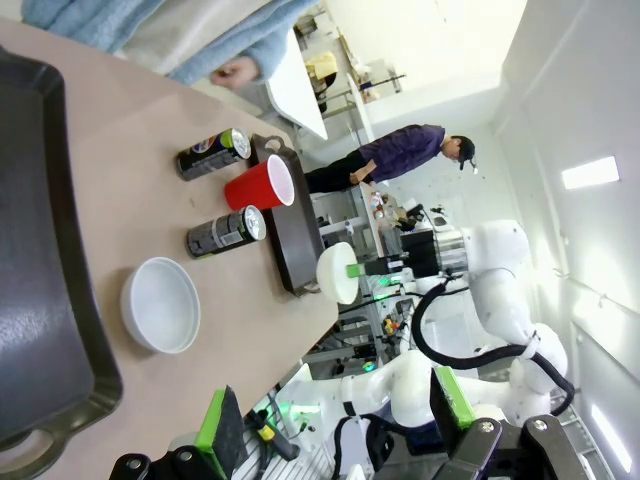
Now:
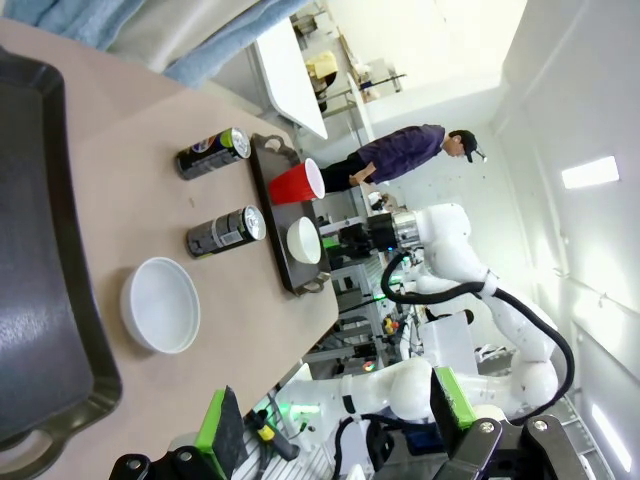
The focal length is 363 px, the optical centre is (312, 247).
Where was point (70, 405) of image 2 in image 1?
[70, 405]
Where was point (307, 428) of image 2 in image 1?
[307, 428]
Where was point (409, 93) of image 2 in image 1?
[409, 94]
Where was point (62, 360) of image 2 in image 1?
[62, 360]
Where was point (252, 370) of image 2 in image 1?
[252, 370]
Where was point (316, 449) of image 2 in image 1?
[316, 449]
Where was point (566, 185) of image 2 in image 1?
[566, 185]
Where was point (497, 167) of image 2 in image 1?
[497, 168]
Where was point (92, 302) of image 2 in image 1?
[93, 302]
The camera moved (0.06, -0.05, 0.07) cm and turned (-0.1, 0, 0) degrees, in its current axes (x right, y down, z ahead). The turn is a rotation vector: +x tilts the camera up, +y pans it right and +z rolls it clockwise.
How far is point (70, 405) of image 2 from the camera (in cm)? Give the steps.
Match in image 1: (70, 405)
Lens distortion: too large to triangulate
Depth: about 29.5 cm
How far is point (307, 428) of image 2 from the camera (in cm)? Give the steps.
Match in image 1: (307, 428)
Lens distortion: too large to triangulate
Depth: about 91.6 cm
